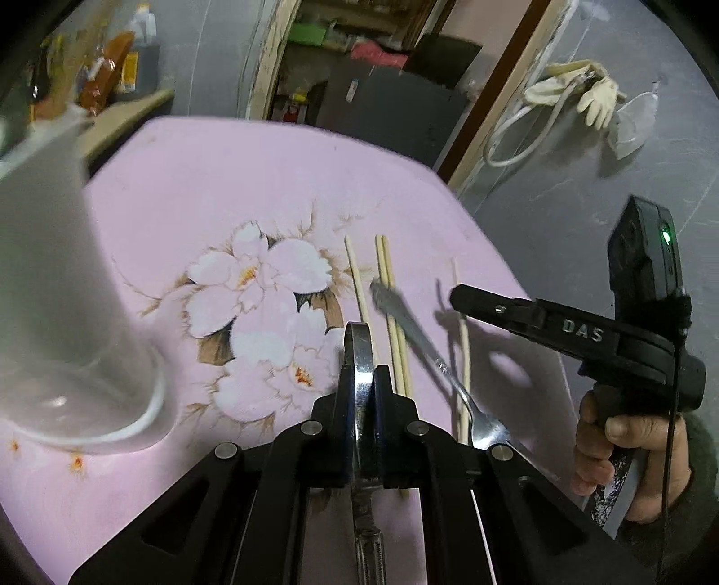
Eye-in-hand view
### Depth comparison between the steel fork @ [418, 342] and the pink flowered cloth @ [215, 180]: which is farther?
pink flowered cloth

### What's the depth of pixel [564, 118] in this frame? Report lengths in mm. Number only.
540

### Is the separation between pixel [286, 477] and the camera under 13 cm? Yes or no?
Yes.

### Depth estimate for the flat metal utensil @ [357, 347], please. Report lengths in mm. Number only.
125

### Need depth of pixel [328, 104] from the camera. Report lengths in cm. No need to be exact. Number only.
113

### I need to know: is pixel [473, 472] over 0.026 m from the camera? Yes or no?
Yes.

